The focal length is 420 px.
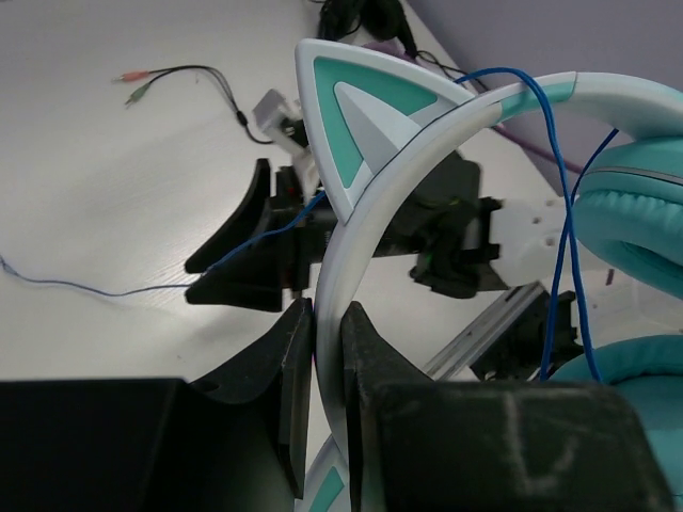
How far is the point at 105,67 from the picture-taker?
543 mm

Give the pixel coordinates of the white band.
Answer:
(329,321)

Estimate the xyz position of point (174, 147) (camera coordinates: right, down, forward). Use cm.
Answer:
(-22.1, -14.9, 54.0)

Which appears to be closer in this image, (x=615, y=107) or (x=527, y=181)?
(x=615, y=107)

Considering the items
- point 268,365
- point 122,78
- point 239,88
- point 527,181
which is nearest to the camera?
point 268,365

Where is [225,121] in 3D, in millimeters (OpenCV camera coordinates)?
(-165, -196, 578)

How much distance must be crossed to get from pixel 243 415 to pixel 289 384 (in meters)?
0.03

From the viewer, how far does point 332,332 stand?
0.13 metres

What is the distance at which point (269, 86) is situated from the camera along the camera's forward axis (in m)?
0.62

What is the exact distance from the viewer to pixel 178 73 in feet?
1.89

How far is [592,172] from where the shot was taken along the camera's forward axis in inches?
5.83

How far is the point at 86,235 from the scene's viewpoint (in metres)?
0.47

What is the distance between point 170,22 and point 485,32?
0.52 meters

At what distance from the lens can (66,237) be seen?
18.27 inches

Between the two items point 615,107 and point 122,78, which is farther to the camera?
point 122,78

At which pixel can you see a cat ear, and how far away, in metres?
(363, 118), 0.121 metres

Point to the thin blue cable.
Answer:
(569, 217)

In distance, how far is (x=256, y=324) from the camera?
1.655 ft

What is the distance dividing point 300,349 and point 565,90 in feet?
0.34
